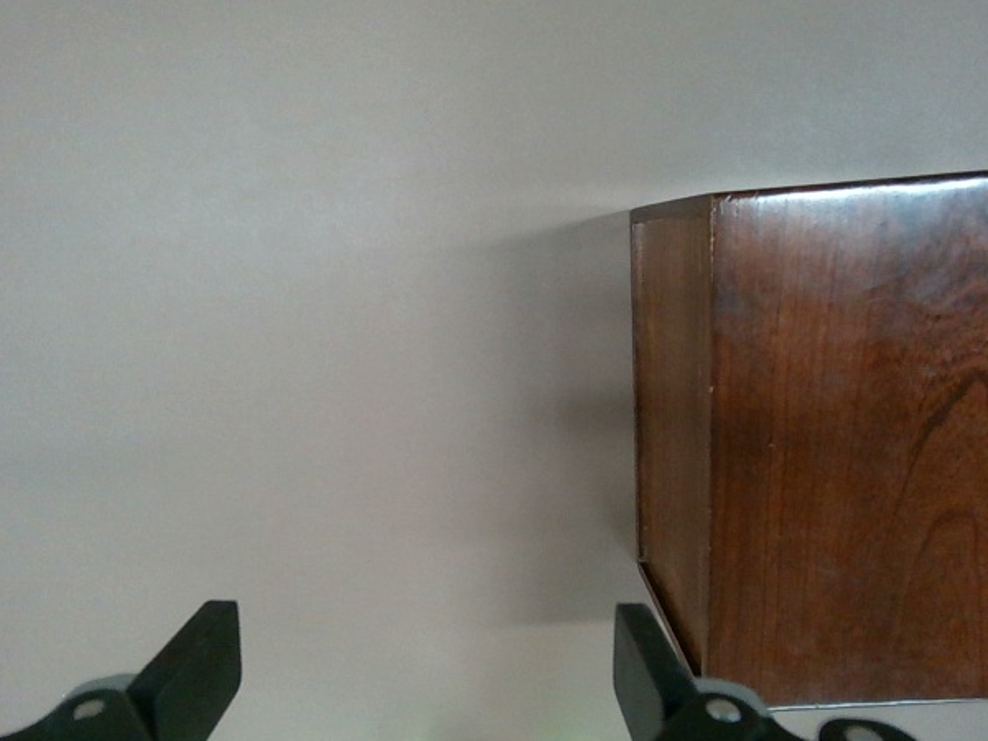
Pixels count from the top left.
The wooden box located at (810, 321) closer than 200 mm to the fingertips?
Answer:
no
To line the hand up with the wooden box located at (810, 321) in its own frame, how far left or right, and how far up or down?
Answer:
right 212 mm, then up 87 mm
